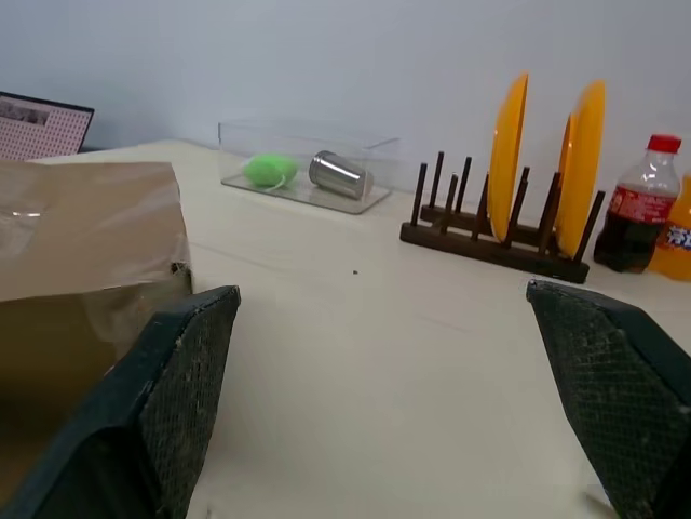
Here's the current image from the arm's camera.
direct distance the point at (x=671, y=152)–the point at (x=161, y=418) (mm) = 558
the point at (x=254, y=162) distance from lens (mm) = 615
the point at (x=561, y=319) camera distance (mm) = 89
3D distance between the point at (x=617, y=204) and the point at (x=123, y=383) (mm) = 543
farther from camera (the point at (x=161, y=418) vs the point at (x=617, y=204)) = point at (x=617, y=204)
